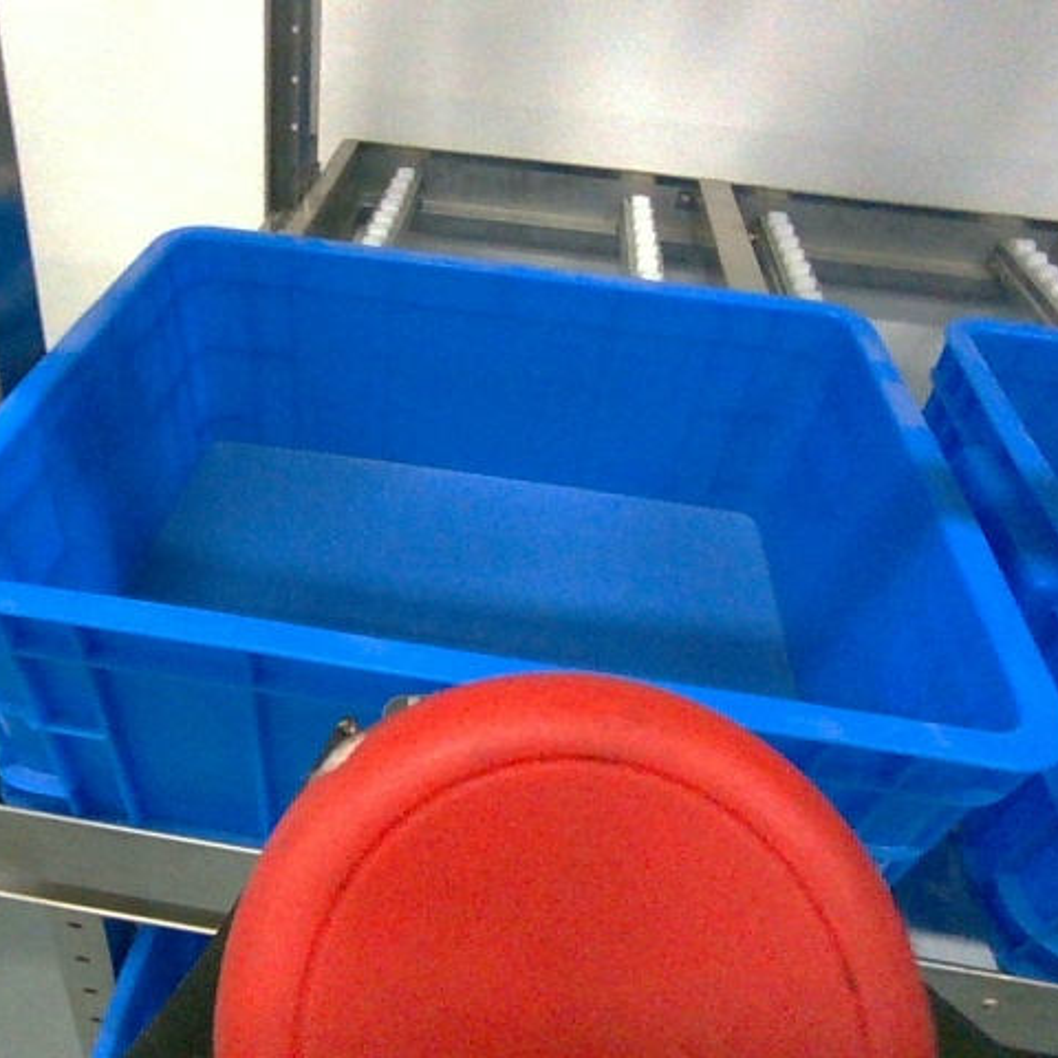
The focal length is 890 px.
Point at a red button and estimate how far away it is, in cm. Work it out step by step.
Location: (576, 880)
Endpoints: (258, 865), (873, 865)
Span in the image = 873 - 258 = 615 px
Physical span ≈ 5.1 cm
Depth = focal length · physical span / span in the image = 890 · 5.1 / 615 = 7.4 cm
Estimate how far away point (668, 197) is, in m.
1.08
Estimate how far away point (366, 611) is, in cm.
53.3
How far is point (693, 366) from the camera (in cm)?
54.9
